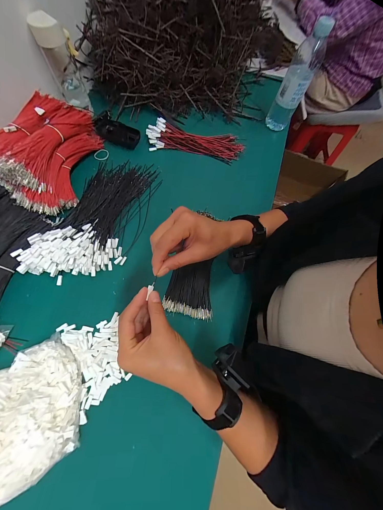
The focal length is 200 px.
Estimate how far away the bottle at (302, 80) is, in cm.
52.1
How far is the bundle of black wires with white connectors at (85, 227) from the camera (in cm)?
43.4
